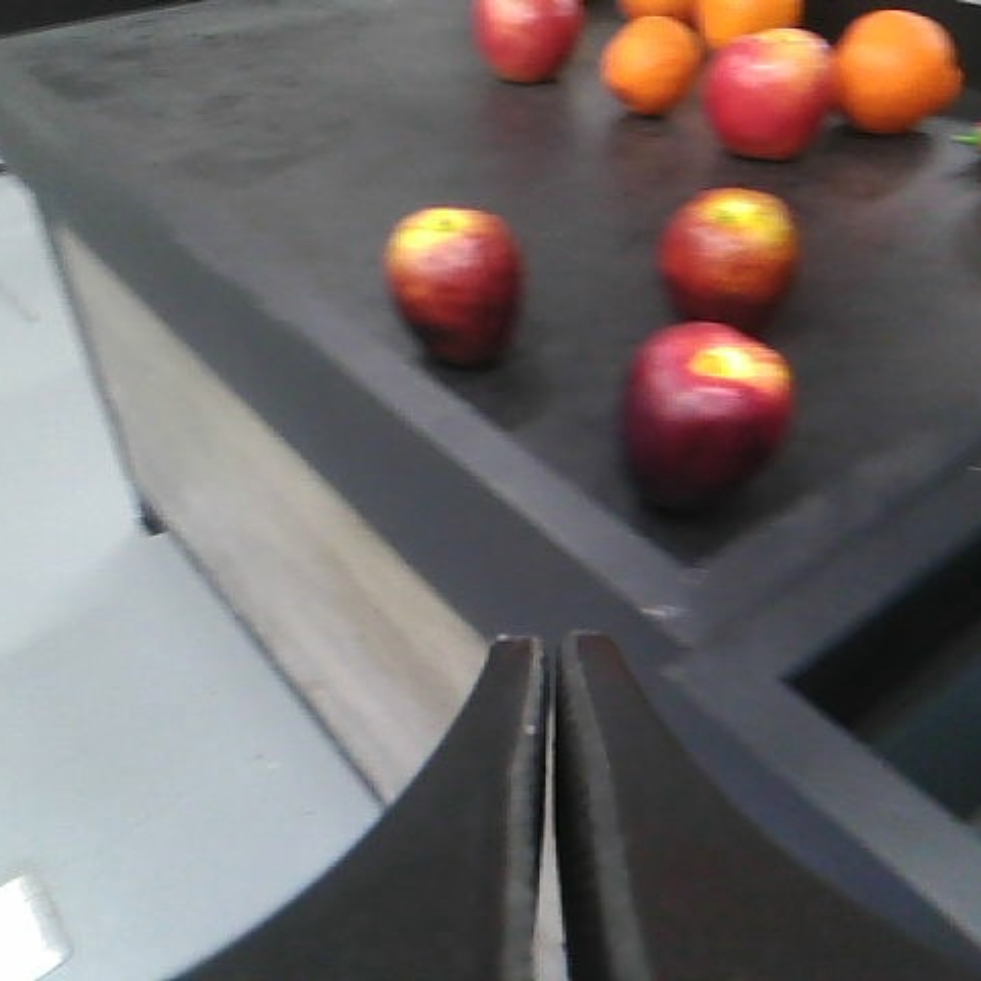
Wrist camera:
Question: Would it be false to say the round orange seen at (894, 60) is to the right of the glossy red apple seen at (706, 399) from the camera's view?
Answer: No

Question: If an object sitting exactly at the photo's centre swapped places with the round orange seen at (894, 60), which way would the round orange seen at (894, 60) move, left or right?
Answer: Left

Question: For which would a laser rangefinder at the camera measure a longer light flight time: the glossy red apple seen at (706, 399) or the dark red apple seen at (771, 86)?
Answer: The dark red apple

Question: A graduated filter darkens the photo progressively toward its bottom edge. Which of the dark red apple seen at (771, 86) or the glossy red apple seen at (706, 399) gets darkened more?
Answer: The glossy red apple

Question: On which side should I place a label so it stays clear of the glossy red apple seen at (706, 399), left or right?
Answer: Left

